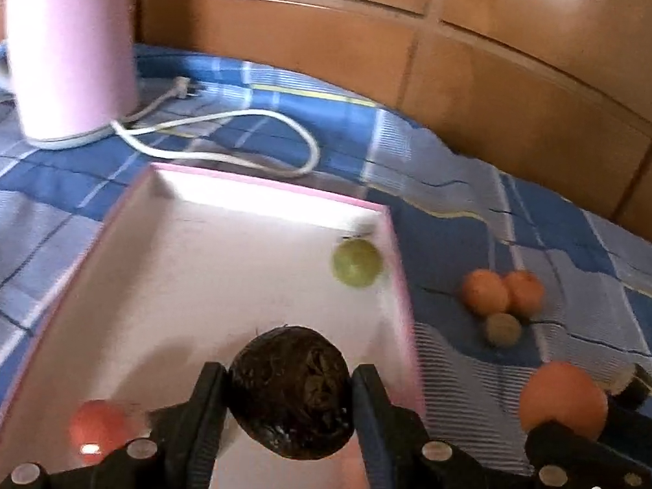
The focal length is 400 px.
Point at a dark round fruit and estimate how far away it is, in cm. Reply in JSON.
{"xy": [289, 397], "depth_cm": 10.8}
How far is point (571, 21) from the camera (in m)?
0.328
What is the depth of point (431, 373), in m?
0.220
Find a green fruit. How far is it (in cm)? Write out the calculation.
Pixel: (357, 262)
Edges: (332, 262), (382, 262)
Span in pixels = 382 - 332 = 50 px
True span ~ 3.4 cm
Distance = focal length * true span / span in pixels = 400 * 3.4 / 50 = 27.2 cm
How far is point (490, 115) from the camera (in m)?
0.446
